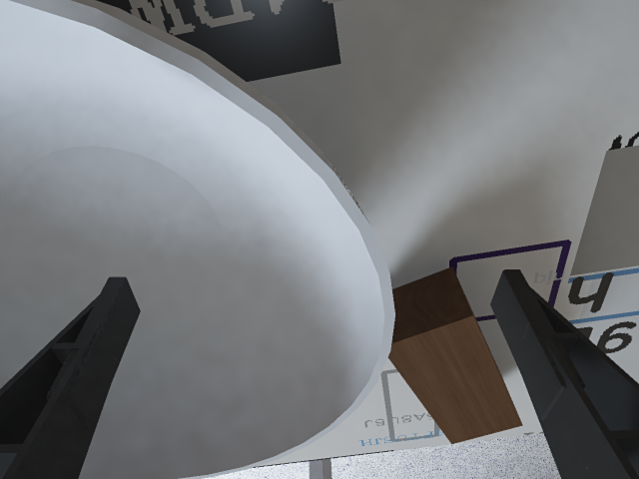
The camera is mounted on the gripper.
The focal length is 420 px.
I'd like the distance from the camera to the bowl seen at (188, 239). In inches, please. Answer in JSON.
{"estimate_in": 6.5}
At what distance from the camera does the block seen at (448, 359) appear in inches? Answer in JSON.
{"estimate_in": 7.2}
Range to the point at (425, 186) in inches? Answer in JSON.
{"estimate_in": 6.3}
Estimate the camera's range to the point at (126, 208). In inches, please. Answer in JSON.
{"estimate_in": 6.1}
